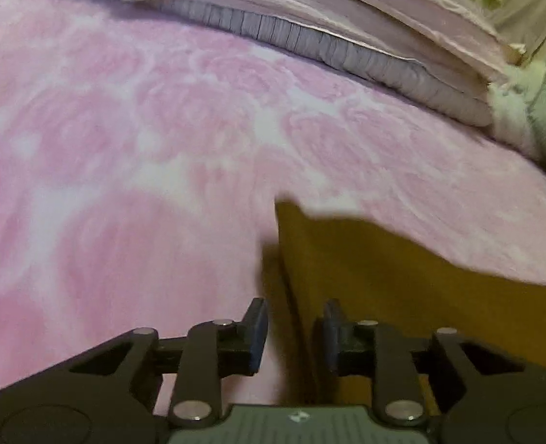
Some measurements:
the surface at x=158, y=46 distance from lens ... 40.6 cm.
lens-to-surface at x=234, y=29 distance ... 51.4 cm.
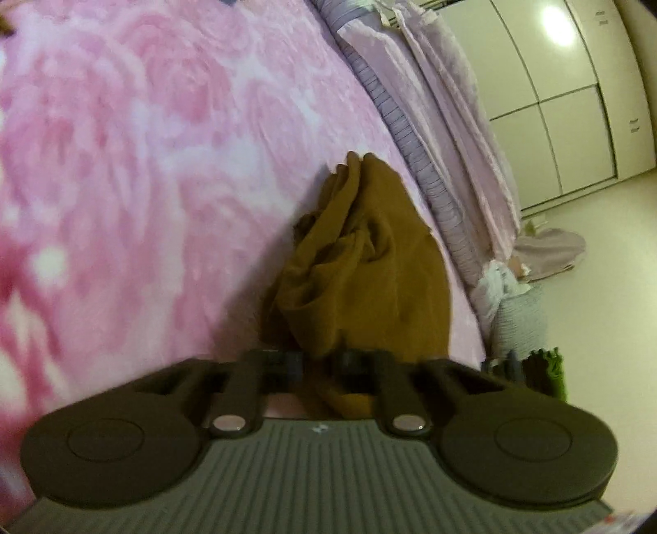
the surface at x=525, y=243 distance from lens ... 179.3 cm.
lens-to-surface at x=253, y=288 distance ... 16.3 cm.
